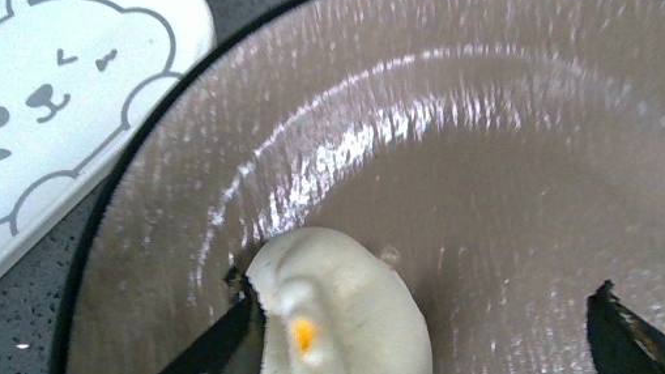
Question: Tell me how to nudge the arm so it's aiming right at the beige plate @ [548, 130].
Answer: 4.5 centimeters right, 0.8 centimeters up

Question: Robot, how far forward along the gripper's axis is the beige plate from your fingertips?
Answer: 7.4 centimeters

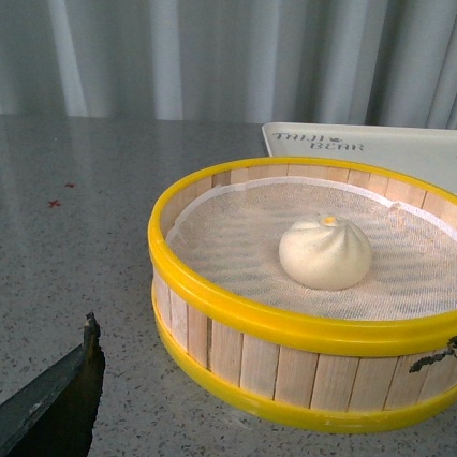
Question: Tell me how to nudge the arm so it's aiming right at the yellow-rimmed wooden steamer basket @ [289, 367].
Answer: 1.3 centimeters right, 6.6 centimeters down

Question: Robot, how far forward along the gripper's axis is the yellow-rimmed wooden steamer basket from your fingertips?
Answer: 6.5 centimeters

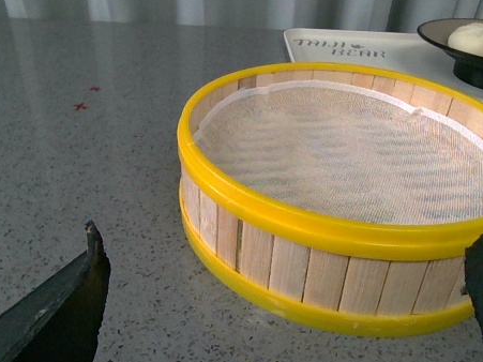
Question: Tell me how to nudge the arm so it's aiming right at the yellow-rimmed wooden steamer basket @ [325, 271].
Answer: 2.7 centimeters right, 6.6 centimeters down

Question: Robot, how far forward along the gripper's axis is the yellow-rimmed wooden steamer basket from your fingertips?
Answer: 6.6 centimeters

